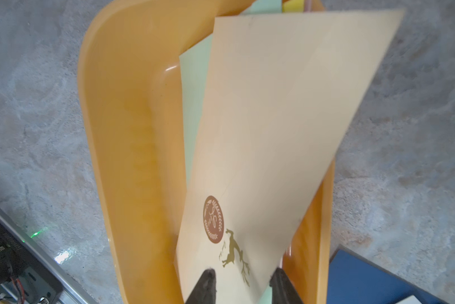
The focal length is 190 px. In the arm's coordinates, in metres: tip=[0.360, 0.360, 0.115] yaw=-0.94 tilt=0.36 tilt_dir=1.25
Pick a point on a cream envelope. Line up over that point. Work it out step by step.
Cream envelope: at (294, 66)
Spot straight below the gripper: (264, 204)
Error right in the image: about 0.020 m
Error up in the image: about 0.092 m
Image right, in the arm's axes = (cos(yaw), sin(yaw)) = (cos(-0.94), sin(-0.94)) = (0.590, -0.808)
Image up, in the arm's axes = (-sin(yaw), cos(yaw)) = (0.808, 0.590)
Move = error right * image right + error up * image up = 0.020 * (0.590, -0.808) + 0.092 * (0.808, 0.590) = (0.086, 0.038) m
Goal = tip + move = (0.360, 0.360) + (0.086, 0.038) = (0.446, 0.398) m
Length of the move = sqrt(0.086^2 + 0.038^2) = 0.094 m
Lined up before the move (within 0.02 m)? 0.094 >= 0.02, so no
